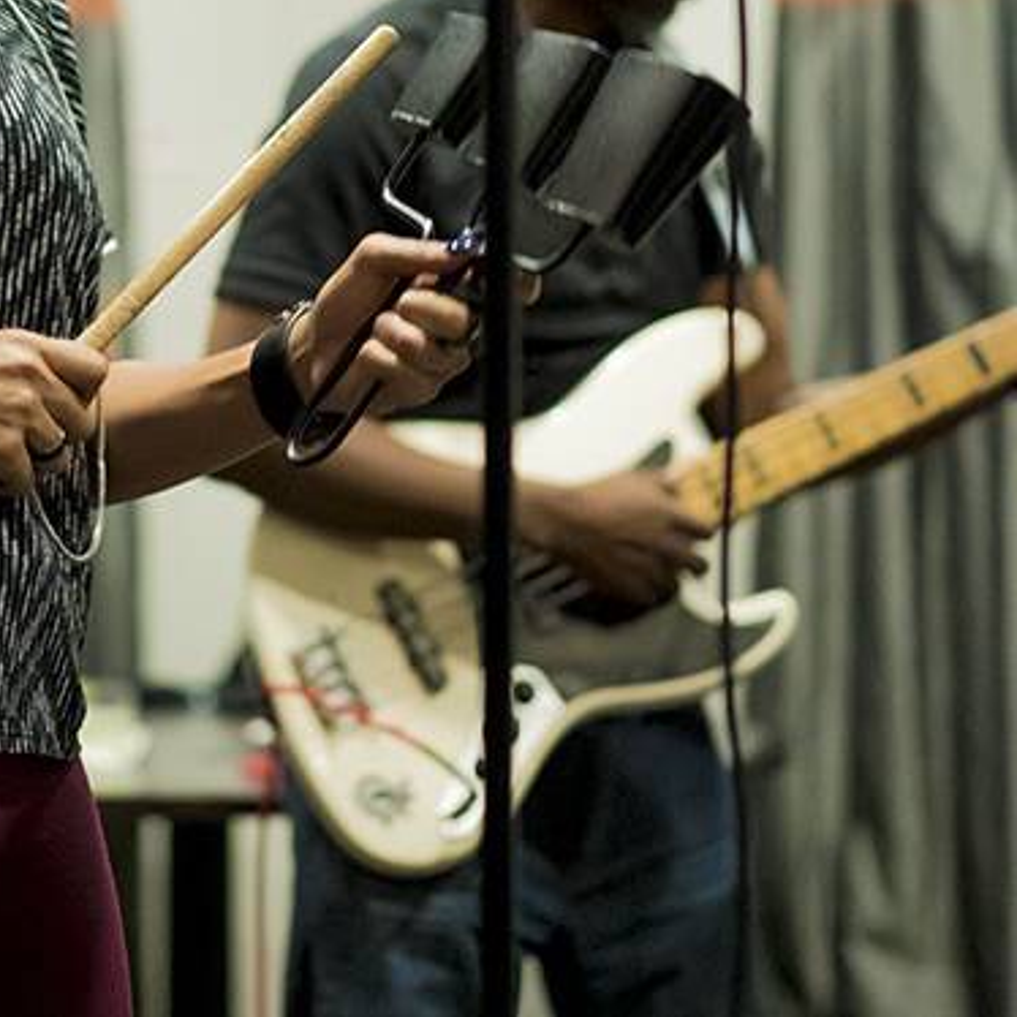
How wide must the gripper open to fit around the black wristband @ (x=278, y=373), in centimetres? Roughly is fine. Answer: 3 cm, roughly.
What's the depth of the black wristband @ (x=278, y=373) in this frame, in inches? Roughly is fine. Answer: The camera is 85 in from the black wristband @ (x=278, y=373).
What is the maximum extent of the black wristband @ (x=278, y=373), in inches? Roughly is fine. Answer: Roughly 3 in.
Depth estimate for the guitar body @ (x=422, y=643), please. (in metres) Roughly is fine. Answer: About 2.91 m.
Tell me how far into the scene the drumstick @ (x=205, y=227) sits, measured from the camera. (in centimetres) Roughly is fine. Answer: Depth: 206 cm.
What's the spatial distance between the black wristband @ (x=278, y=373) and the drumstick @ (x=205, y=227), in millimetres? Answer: Looks like 124 mm.
